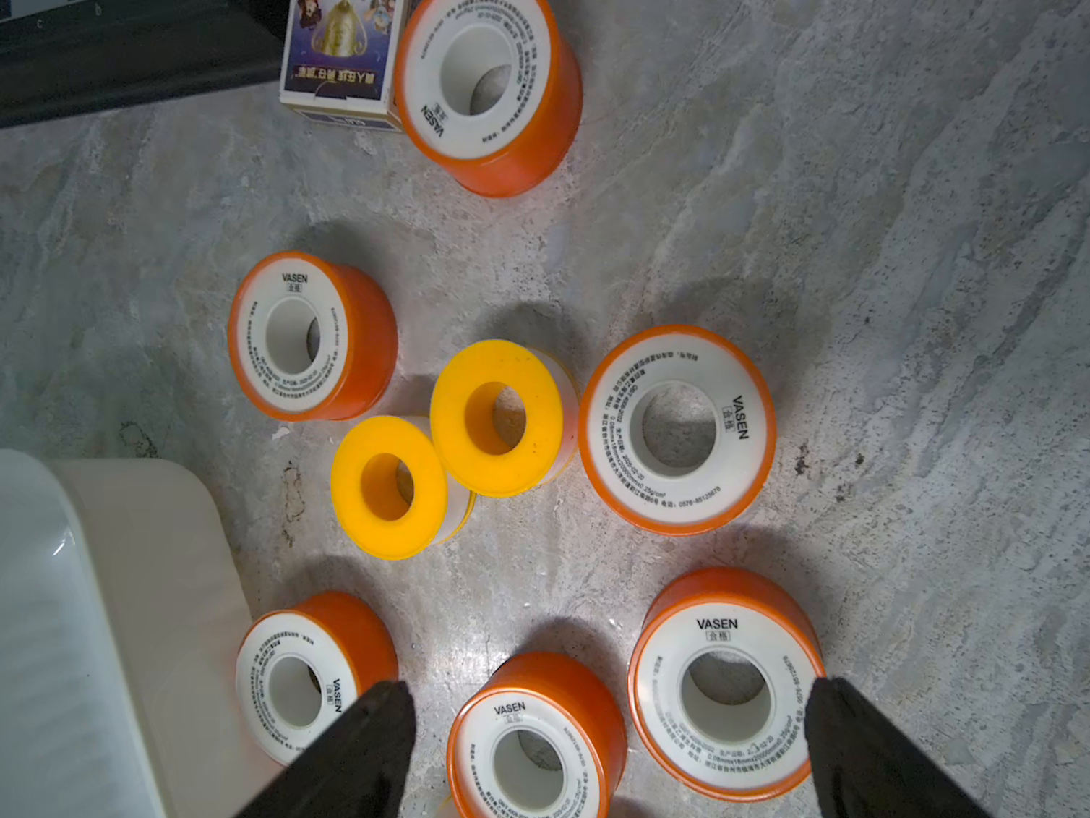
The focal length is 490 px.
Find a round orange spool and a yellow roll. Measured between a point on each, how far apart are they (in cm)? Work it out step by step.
Round orange spool: pixel (534, 811), depth ≈ 19.4 cm
Yellow roll: pixel (389, 526), depth ≈ 20.5 cm
Gap in the image plane ≈ 12.1 cm
Depth gap = 20.5 - 19.4 = 1.1 cm
Total distance = √(gap in the image plane² + depth gap²) = √(12.1² + 1.1²) = 12.1 cm
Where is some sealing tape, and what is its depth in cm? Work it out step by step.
Location: (288, 366)
Edges: (228, 335), (396, 335)
Span in the image = 396 - 228 = 168 px
Actual span ≈ 7.5 cm
Distance = focal length × actual span / span in the image = 490 × 7.5 / 168 = 21.9 cm
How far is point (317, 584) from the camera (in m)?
0.24
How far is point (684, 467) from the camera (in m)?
0.18
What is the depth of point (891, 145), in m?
0.17
